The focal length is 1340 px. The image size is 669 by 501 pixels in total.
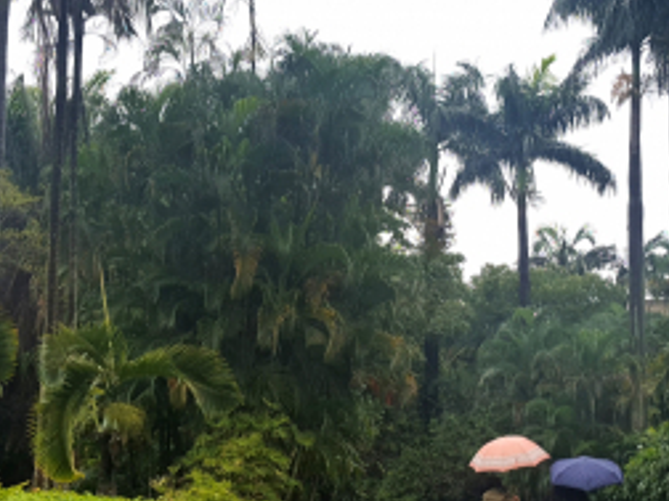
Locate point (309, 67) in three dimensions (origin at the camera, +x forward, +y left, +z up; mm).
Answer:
(31377, 576, 4257)

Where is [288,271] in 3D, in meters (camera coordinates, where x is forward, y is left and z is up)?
(30.22, 1.01, -0.47)

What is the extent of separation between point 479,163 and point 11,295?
2674 cm

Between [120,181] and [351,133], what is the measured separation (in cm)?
527

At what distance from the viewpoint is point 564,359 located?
1848 inches

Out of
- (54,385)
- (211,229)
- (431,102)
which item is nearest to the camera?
(54,385)

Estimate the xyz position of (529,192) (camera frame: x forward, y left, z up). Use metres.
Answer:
(58.34, -8.53, 2.55)

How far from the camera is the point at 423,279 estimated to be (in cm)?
3564

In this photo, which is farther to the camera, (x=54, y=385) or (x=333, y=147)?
(x=333, y=147)

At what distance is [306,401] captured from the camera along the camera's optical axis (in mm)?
31165

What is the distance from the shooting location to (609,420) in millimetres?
47530

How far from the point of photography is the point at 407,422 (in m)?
50.6

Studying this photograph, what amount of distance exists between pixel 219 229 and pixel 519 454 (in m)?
12.2

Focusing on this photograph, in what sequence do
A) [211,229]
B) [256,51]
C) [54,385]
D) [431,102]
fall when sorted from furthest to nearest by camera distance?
[431,102]
[256,51]
[211,229]
[54,385]

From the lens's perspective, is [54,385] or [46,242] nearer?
[54,385]

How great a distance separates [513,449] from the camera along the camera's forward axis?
768 inches

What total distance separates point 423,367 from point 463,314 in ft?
9.40

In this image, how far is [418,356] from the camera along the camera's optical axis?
36.2 m

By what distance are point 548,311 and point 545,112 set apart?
9.63 metres

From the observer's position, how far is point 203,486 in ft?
83.5

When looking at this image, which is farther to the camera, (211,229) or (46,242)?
(46,242)

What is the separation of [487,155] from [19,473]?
88.0 feet

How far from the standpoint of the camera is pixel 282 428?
29396 millimetres
